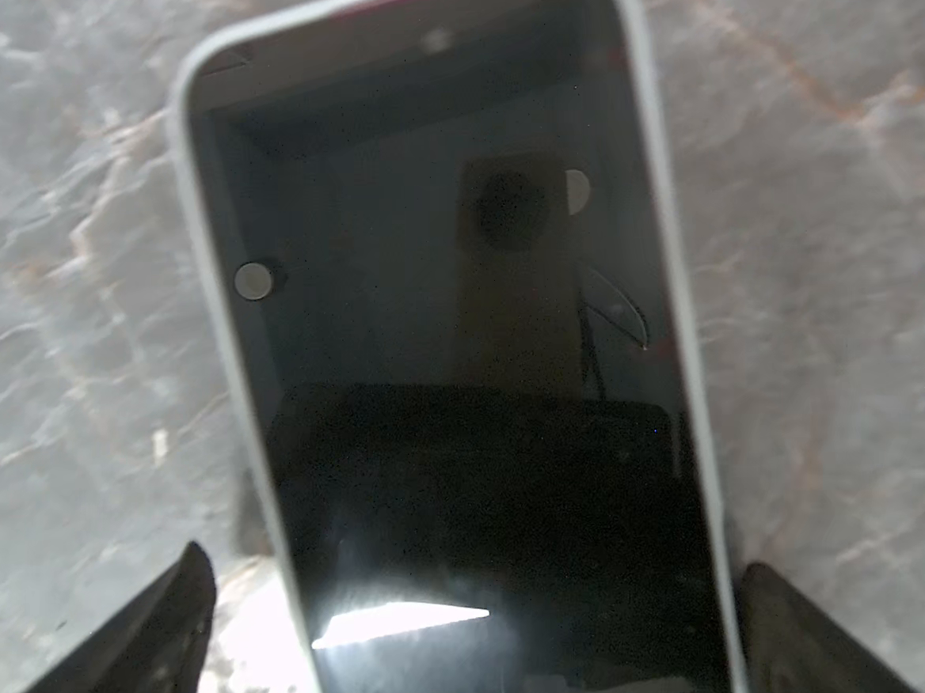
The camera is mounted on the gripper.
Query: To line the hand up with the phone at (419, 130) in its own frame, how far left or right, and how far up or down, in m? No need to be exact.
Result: 0.01 metres left / 0.07 metres up
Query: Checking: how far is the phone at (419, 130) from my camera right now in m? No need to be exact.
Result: approx. 0.09 metres
